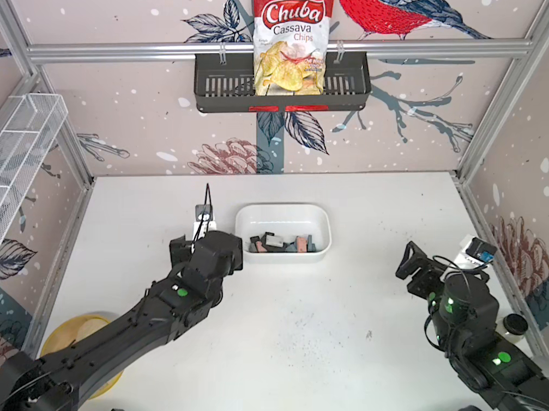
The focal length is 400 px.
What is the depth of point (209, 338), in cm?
90.1
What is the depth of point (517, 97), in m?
1.025
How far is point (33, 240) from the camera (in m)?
1.004
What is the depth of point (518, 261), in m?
1.034
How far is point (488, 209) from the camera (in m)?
1.159
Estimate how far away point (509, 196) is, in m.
1.100
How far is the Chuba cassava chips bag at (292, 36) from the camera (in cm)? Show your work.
Edge pixels: (254, 36), (330, 36)
Actual size ≈ 16.8 cm
Size in pixels = 330 − 254 = 76 px
Distance from the camera = focal length × actual size / size in pixels = 400 × 16.8 / 76 = 88.4 cm
